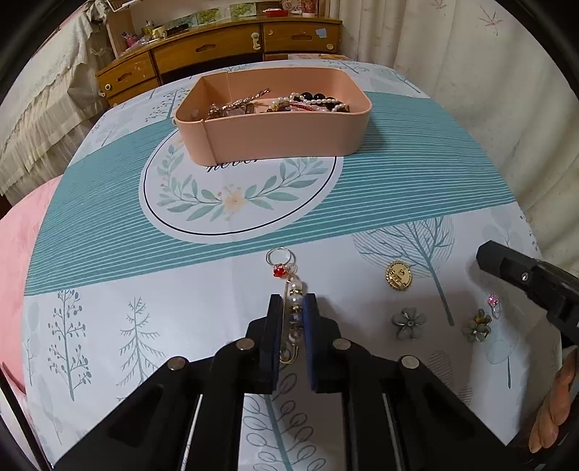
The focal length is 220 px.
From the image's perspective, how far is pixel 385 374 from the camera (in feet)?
0.210

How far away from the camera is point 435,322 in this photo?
0.120 meters

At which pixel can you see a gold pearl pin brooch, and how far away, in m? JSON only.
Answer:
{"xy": [295, 315], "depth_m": 0.122}

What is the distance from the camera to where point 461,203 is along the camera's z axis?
0.166m

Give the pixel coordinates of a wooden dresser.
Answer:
(217, 51)

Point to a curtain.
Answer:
(489, 91)

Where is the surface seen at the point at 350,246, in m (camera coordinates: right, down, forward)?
(0.043, 0.000, 0.147)

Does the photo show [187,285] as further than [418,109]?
No

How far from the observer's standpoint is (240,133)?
0.160m

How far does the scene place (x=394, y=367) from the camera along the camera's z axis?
66mm

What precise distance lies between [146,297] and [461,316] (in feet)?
0.747

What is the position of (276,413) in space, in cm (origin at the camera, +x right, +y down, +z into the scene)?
(-0.6, 9.6, 10.0)

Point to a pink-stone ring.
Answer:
(494, 303)

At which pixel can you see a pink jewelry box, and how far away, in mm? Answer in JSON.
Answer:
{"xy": [275, 123], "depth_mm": 154}

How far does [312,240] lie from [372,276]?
0.154 feet

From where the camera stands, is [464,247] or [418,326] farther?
[464,247]

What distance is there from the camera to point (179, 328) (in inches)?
4.85

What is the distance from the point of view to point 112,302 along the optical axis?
129 millimetres

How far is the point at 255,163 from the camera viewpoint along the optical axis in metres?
0.185

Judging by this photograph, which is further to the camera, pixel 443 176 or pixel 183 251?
pixel 443 176

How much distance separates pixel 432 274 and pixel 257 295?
0.407 feet

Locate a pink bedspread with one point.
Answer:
[22, 236]

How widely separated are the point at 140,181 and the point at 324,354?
22.3 cm
